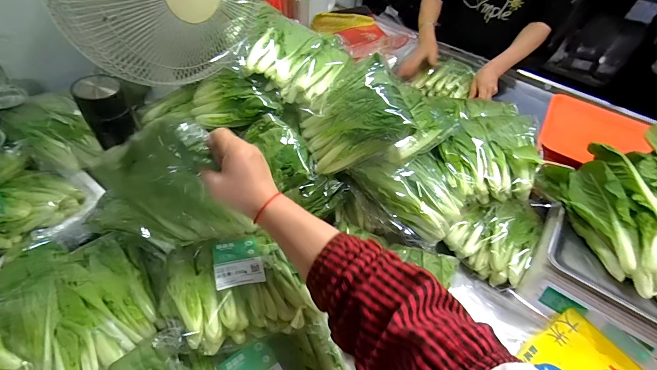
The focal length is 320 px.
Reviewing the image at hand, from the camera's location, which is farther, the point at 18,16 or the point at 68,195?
the point at 18,16

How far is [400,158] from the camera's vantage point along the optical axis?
0.531 m

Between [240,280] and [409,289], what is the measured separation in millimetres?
208

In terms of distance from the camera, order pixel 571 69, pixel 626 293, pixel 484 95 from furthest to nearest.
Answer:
pixel 571 69 → pixel 484 95 → pixel 626 293

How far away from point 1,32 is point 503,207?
3.127ft

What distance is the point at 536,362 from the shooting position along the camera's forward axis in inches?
17.77

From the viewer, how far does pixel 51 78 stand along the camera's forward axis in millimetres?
660

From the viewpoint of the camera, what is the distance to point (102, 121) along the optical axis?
49.4 centimetres

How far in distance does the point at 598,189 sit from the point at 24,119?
943mm

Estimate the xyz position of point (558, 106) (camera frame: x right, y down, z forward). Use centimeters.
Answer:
(55.5, -19.0, 76.9)

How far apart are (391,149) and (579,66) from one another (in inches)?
89.98

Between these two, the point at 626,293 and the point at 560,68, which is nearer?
the point at 626,293

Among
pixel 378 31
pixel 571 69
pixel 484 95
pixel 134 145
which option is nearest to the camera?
pixel 134 145

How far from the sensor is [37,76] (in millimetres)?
641

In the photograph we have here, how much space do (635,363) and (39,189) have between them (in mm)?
904

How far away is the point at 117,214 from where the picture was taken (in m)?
0.482

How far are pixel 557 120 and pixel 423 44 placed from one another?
417mm

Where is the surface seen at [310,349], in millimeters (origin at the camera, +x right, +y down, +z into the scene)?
(-23, 211, 407)

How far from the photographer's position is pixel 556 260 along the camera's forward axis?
0.508 metres

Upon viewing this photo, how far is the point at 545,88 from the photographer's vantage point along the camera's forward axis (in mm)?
969

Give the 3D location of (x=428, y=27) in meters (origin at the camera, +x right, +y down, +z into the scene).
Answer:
(0.300, -0.469, 0.950)

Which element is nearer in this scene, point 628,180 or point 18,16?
point 628,180

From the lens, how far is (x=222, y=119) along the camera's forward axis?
21.82 inches
